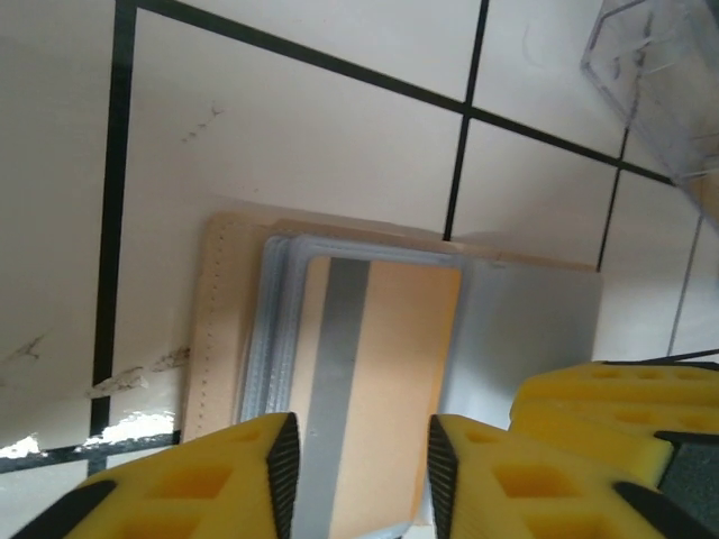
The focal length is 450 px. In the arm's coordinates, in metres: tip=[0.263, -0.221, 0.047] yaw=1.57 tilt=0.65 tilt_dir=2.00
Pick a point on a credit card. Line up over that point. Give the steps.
Credit card: at (376, 370)
Spot straight below the gripper: (301, 383)
Error right in the picture ≈ 0.024 m
Error up in the picture ≈ -0.002 m
Picture right, in the arm's axes = (cos(yaw), sin(yaw)) = (cos(1.57), sin(1.57)) = (0.001, 1.000)
Picture up, in the arm's axes = (-sin(yaw), cos(yaw)) = (-1.000, 0.001)
Move = error right · picture right + error up · picture up = 0.024 · (0.001, 1.000) + (-0.002) · (-1.000, 0.001) = (0.002, 0.024) m
Target = tip + move = (0.263, -0.221) + (0.002, 0.024) = (0.265, -0.197) m
Distance to move = √(0.002² + 0.024²) = 0.024 m
Lined up already (within 0.02 m)? 0.024 ≥ 0.02, so no
